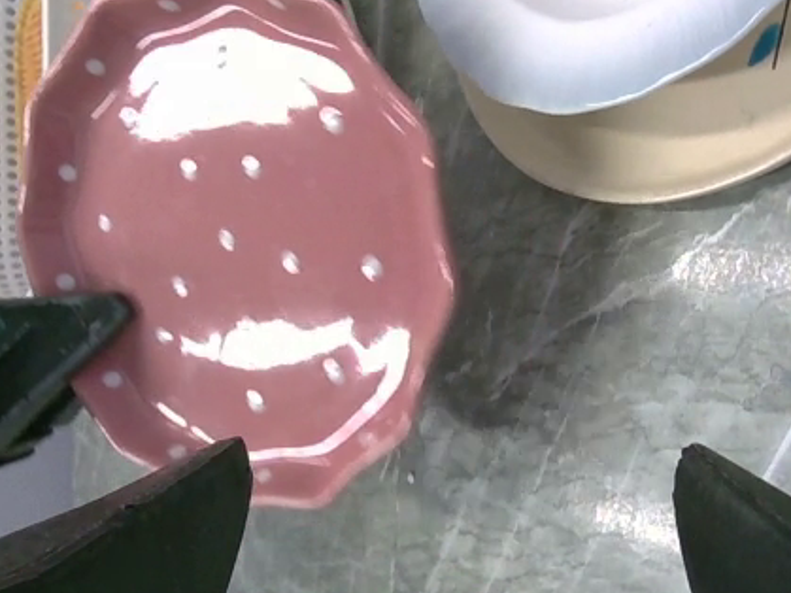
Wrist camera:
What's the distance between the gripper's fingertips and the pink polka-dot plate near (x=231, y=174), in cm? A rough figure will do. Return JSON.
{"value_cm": 18}
